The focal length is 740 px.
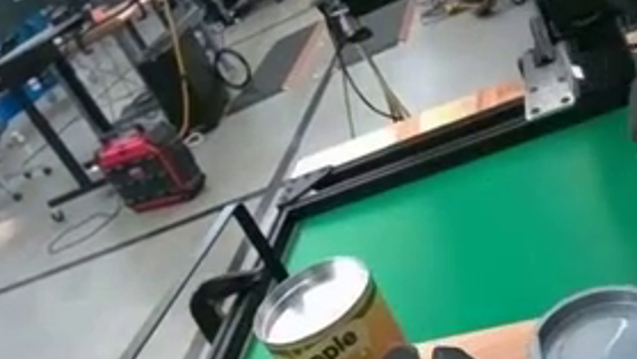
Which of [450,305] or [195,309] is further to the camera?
[195,309]

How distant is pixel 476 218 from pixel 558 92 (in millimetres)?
180

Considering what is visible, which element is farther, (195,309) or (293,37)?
(293,37)

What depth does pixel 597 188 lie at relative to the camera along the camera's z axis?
0.602m

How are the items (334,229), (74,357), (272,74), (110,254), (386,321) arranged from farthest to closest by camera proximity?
(272,74)
(110,254)
(74,357)
(334,229)
(386,321)

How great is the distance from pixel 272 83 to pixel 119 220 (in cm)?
146.2

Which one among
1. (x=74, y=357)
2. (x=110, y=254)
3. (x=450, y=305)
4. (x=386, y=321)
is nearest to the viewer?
(x=386, y=321)

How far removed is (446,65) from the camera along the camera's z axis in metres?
3.633

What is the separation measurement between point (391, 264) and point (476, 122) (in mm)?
220

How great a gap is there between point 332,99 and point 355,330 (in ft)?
12.478

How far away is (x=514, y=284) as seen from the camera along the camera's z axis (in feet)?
1.796

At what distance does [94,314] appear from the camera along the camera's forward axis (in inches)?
130.05

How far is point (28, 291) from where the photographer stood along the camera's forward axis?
157.12 inches

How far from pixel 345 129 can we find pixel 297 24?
2358 mm

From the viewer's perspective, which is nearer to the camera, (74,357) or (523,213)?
(523,213)

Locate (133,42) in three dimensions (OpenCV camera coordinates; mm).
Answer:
(-1175, -865, 4895)

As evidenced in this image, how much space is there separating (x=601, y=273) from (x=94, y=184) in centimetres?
459.0

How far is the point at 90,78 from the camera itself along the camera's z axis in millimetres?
5182

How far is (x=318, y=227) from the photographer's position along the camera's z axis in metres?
0.806

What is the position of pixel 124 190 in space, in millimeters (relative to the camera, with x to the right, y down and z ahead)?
(-1053, 70, 4106)

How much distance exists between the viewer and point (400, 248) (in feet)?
2.228

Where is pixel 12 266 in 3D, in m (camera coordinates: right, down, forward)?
(-1.823, 0.525, 4.477)

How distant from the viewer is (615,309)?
33.3cm
